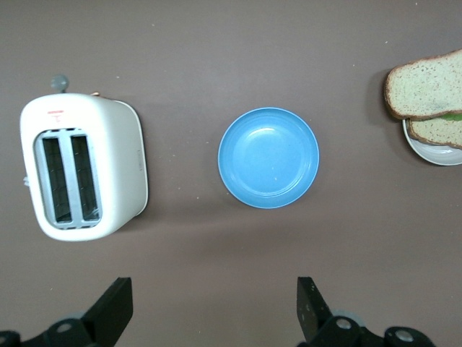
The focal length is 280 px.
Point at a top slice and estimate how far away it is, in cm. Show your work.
Pixel: (422, 87)
Edges: (421, 59), (430, 117)
Size in the image = √((430 - 421)² + (117 - 59)²) = 59 px
Actual size ≈ 10.8 cm
Distance from the camera = focal length · actual size / size in the image = 280 · 10.8 / 59 = 51.3 cm
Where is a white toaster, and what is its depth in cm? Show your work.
Pixel: (82, 140)
Edges: (75, 93), (96, 238)
Size in the image = √((96 - 75)² + (238 - 93)²) = 147 px
Actual size ≈ 21.4 cm
Distance from the camera = focal length · actual size / size in the image = 280 · 21.4 / 147 = 40.8 cm
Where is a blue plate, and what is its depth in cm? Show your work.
Pixel: (268, 152)
Edges: (218, 158), (318, 158)
Size in the image = 318 - 218 = 100 px
Actual size ≈ 19.8 cm
Distance from the camera = focal length · actual size / size in the image = 280 · 19.8 / 100 = 55.4 cm
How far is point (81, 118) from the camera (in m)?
0.397
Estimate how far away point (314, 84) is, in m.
0.552
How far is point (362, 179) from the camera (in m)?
0.580
